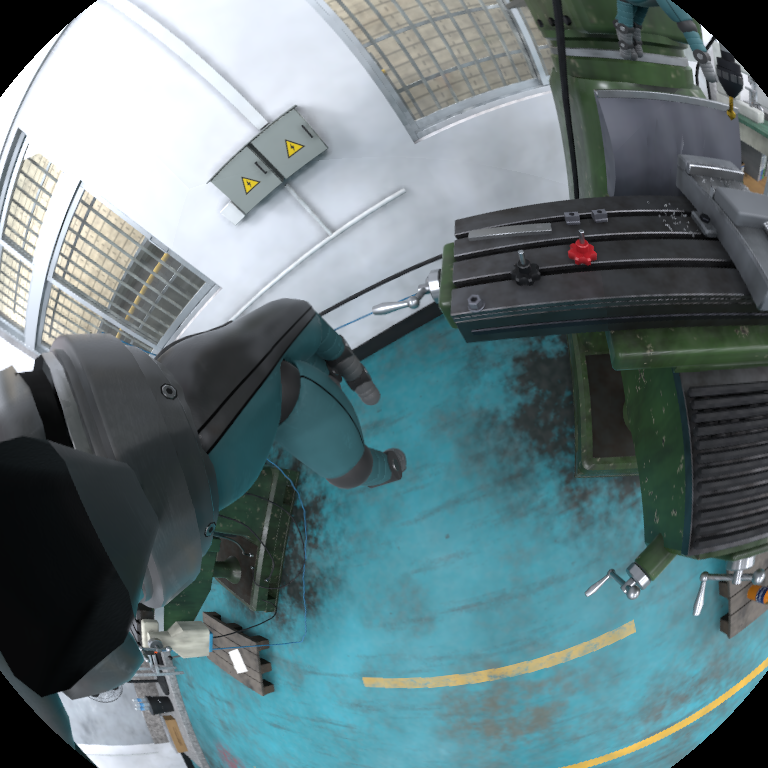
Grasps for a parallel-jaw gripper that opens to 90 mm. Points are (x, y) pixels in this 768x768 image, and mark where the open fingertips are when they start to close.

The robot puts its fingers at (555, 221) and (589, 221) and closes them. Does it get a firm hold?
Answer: Yes

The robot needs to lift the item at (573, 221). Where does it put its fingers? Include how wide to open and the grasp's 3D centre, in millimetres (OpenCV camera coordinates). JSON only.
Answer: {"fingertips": [[558, 214], [588, 227]], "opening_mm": 65, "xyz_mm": [317, -273, 356]}

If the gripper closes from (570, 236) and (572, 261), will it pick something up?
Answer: No

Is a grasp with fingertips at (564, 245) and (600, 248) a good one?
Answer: Yes

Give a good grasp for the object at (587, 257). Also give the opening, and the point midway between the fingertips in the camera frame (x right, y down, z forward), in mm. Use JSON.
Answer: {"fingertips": [[565, 245], [599, 249]], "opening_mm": 53, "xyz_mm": [285, -196, 314]}

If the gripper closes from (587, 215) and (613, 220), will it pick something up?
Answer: Yes

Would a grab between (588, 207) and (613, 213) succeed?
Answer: No

